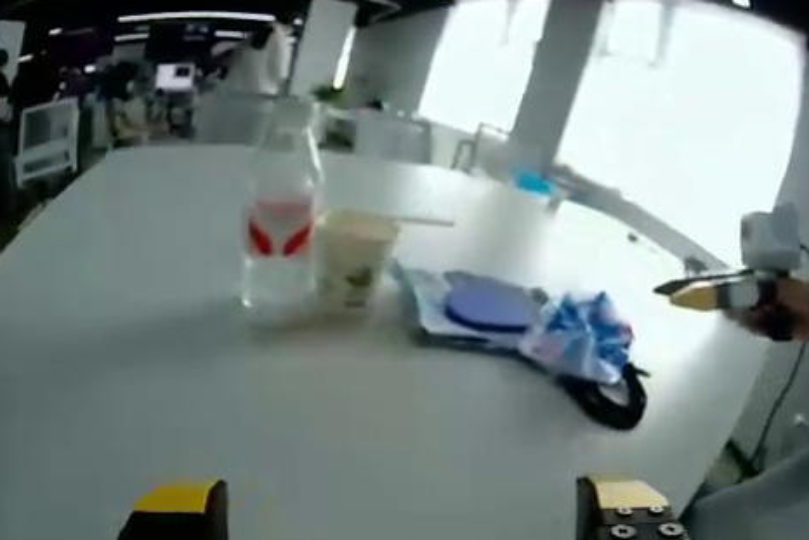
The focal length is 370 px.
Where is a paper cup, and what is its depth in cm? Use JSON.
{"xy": [353, 242], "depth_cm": 27.5}
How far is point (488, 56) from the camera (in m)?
3.047
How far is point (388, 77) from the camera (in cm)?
458.6
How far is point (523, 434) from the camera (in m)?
0.256
